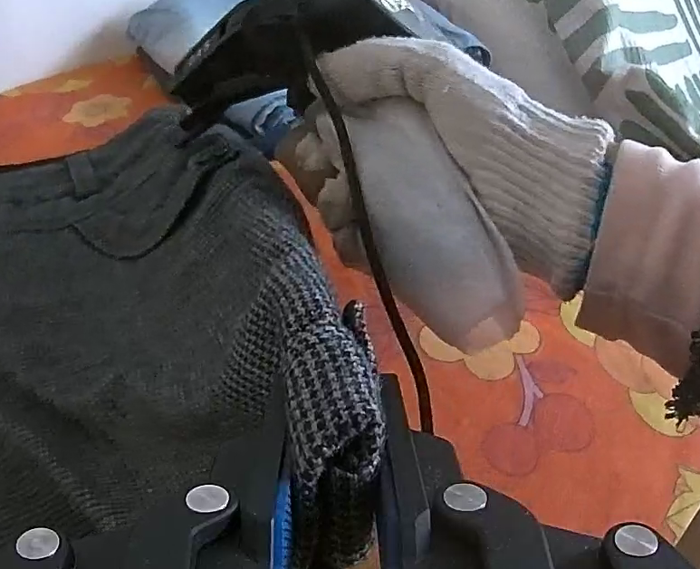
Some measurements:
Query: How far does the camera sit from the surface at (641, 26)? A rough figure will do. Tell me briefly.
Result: Looks like 559 mm.
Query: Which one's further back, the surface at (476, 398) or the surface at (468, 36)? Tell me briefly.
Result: The surface at (468, 36), I'd say.
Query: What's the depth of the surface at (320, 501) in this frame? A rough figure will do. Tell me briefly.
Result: Roughly 93 mm.
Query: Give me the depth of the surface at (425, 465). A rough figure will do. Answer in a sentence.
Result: Its depth is about 89 mm.
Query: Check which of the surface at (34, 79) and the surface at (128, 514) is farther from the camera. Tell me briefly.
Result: The surface at (34, 79).
